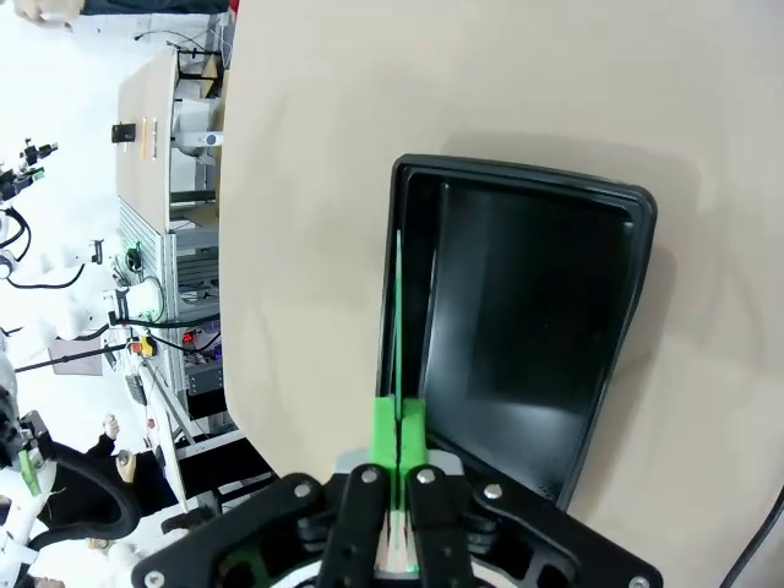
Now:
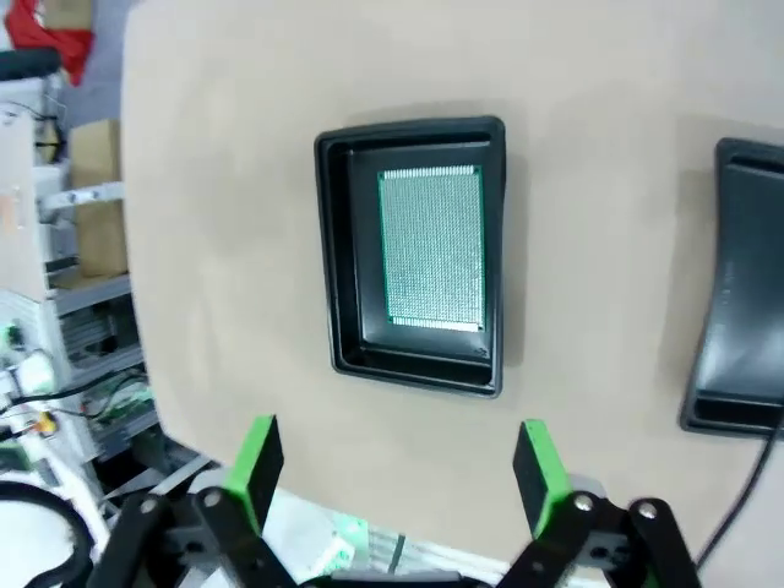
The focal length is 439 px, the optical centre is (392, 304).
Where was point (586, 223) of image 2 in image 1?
[736, 379]
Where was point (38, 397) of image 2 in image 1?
[141, 322]
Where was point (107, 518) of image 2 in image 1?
[179, 447]
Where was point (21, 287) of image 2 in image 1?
[146, 214]
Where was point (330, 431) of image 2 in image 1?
hidden
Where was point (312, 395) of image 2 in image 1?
[360, 445]
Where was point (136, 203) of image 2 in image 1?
[231, 178]
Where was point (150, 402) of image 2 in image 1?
hidden
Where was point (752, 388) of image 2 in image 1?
out of view
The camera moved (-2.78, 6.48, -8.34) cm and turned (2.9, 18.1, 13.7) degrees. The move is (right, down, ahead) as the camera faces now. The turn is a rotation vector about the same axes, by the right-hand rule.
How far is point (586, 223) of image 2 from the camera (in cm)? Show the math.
In image 1: (736, 379)
Lens distortion: too large to triangulate
Depth by eye: about 26.9 cm
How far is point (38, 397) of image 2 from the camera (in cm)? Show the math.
In image 1: (141, 322)
Lens distortion: too large to triangulate
Depth by eye: about 108.6 cm
